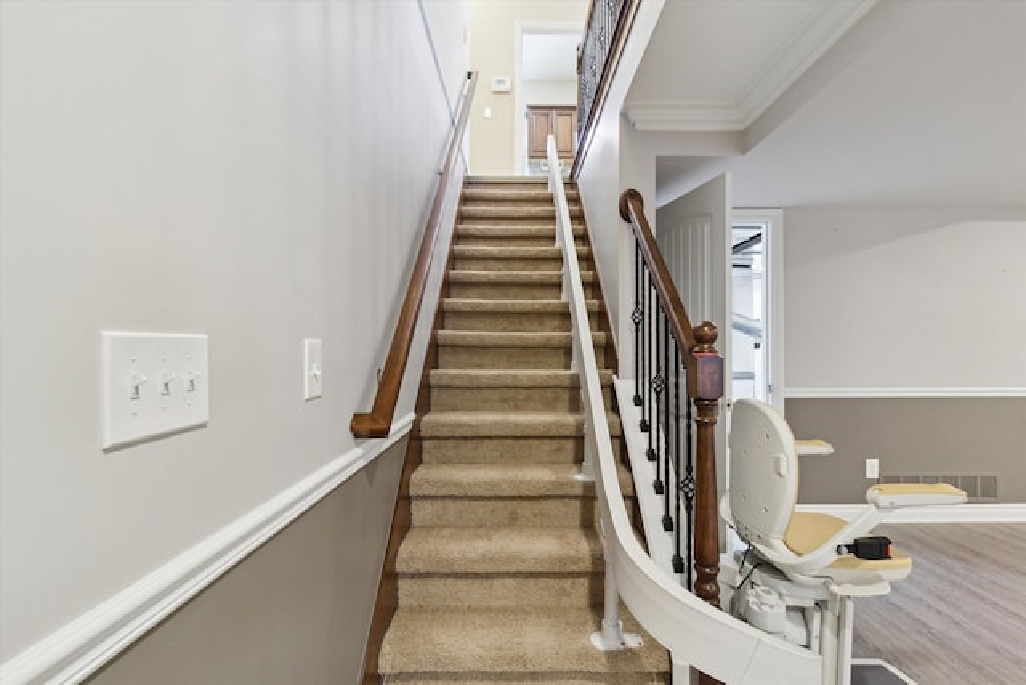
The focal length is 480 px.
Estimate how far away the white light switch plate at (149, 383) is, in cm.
57.1
